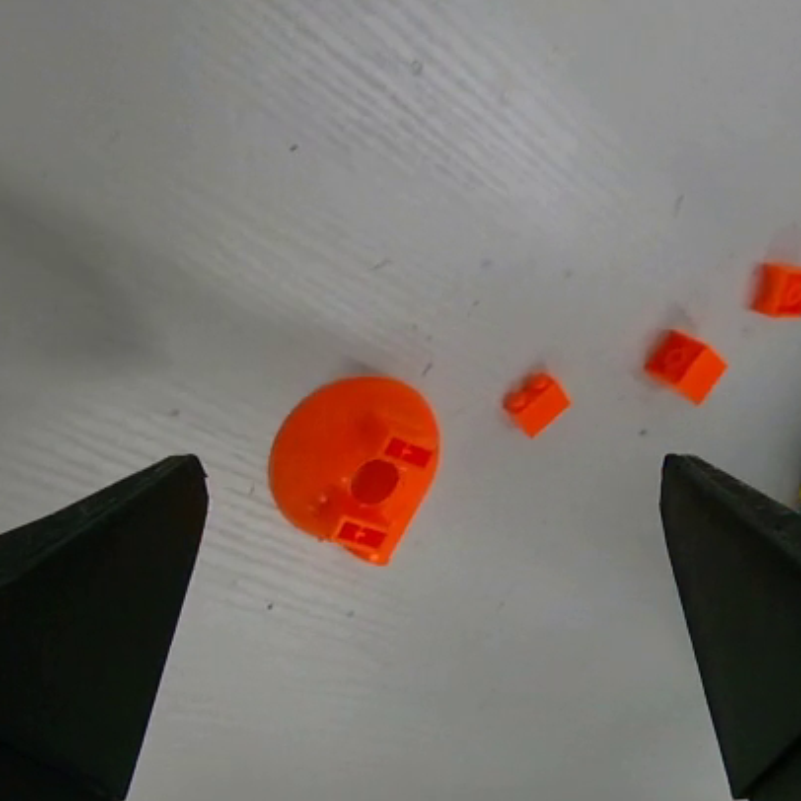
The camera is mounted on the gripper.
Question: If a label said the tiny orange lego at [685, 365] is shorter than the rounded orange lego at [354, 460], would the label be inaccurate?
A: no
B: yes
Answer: A

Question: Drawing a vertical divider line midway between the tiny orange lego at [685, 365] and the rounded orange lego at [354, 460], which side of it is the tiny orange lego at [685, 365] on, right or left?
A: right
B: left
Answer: A

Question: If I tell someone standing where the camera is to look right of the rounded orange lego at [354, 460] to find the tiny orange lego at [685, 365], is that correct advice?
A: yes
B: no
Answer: A

